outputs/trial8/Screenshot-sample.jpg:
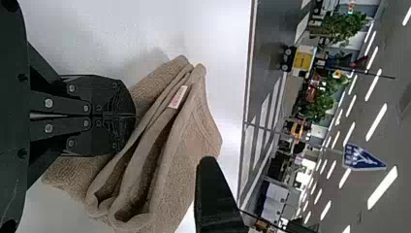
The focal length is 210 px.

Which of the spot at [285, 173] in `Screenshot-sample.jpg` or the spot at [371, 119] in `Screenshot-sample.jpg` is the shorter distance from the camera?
spot at [371, 119] in `Screenshot-sample.jpg`
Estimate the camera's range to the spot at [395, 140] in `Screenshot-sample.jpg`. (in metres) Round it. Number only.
4.3
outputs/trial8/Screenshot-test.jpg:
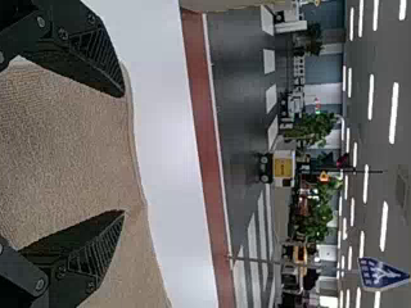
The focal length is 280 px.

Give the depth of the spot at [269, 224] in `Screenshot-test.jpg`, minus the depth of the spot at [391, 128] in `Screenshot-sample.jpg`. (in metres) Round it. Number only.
1.8
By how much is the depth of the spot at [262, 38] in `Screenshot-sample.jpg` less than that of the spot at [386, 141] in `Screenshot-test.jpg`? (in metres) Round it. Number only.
2.7
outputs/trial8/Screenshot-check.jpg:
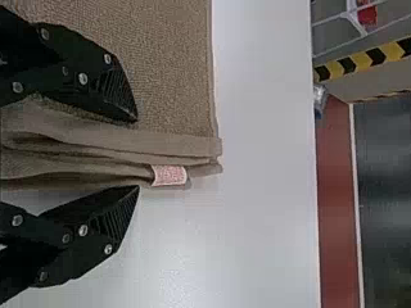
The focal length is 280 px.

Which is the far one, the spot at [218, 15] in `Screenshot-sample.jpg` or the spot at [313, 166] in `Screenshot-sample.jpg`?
spot at [313, 166] in `Screenshot-sample.jpg`
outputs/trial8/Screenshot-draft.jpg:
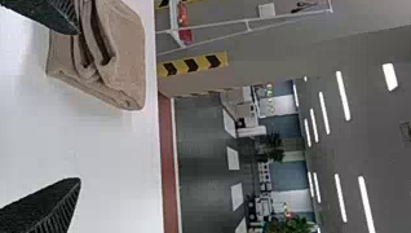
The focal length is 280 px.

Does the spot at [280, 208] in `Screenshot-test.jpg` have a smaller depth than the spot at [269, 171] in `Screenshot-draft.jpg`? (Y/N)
Y
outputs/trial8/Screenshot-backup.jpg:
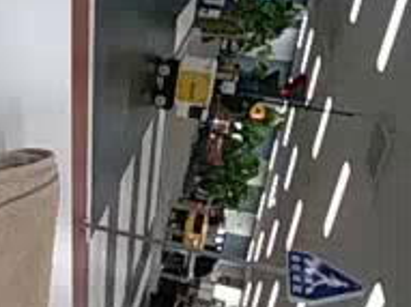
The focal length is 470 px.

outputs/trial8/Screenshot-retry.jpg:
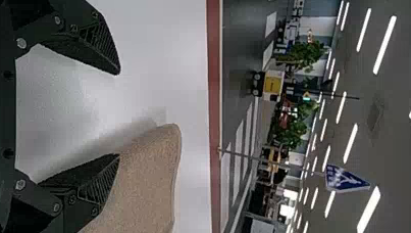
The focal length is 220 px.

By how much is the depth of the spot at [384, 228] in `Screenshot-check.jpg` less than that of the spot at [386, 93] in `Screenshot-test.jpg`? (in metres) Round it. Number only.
3.0
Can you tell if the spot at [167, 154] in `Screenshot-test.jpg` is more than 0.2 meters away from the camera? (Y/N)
Y
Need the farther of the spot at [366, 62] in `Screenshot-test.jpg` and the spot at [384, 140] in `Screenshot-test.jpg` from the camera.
spot at [366, 62] in `Screenshot-test.jpg`
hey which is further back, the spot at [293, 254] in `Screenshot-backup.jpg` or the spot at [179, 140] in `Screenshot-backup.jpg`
spot at [179, 140] in `Screenshot-backup.jpg`
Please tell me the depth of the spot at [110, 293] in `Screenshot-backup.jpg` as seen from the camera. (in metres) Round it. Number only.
5.3
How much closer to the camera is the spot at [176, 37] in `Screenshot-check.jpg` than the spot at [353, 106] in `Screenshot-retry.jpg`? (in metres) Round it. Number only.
6.3
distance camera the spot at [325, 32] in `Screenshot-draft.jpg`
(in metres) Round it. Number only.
2.1
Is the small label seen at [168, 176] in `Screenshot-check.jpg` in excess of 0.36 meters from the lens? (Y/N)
N
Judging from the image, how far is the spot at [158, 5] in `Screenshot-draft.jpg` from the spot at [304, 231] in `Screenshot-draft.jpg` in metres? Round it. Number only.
8.3
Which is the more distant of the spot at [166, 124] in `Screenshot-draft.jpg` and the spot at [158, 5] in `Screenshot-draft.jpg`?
spot at [166, 124] in `Screenshot-draft.jpg`
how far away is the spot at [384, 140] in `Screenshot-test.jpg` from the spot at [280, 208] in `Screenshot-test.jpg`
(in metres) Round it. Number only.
3.4
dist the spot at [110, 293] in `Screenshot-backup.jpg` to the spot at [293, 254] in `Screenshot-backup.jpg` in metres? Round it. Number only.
2.6
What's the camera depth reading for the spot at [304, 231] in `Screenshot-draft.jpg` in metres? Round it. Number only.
8.6
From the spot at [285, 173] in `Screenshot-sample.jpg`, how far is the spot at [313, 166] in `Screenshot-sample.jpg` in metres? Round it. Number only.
1.9
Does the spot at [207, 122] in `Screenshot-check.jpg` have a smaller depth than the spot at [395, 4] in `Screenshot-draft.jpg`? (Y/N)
Y
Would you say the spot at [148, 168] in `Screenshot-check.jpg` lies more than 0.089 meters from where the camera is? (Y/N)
Y
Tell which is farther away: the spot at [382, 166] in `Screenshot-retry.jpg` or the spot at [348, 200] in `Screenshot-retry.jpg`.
spot at [348, 200] in `Screenshot-retry.jpg`
